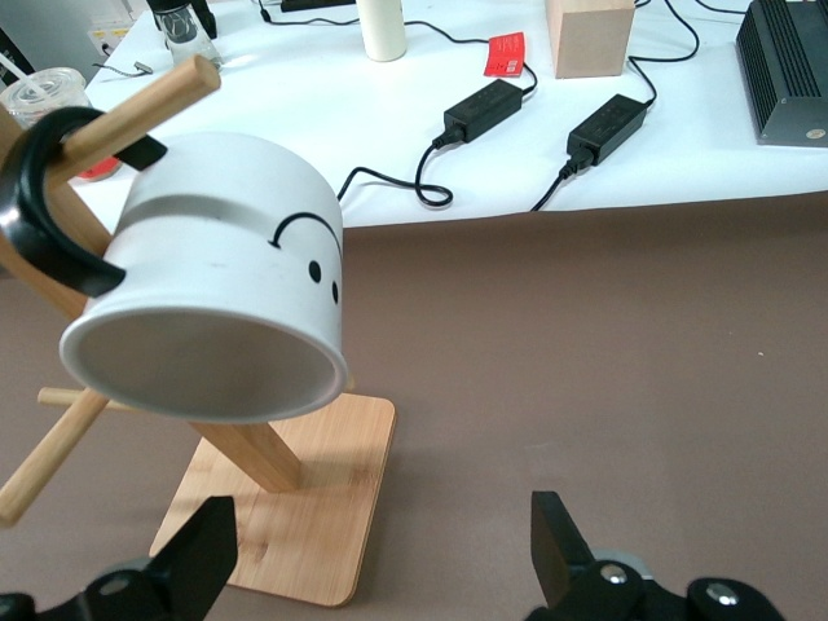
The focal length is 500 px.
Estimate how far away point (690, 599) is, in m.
0.098
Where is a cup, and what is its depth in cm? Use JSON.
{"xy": [188, 337], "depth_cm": 19.4}
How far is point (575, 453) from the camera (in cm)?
39.8
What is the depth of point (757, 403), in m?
0.406
